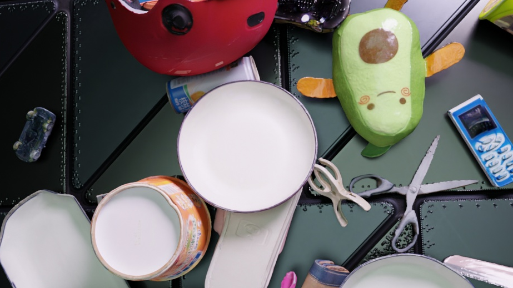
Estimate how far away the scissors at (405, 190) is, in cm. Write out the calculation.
Edge pixels: (391, 244), (478, 180)
True size across the line of sight ≈ 15.1 cm
Size in pixels = √((478 - 391)² + (244 - 180)²) = 108 px
Focal length ≈ 510 px
Distance = focal length × true size / size in pixels = 510 × 15.1 / 108 = 71.3 cm
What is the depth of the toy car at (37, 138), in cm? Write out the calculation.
Edge pixels: (45, 108), (22, 161)
True size across the line of sight ≈ 9.2 cm
Size in pixels = √((45 - 22)² + (161 - 108)²) = 58 px
Distance = focal length × true size / size in pixels = 510 × 9.2 / 58 = 80.9 cm
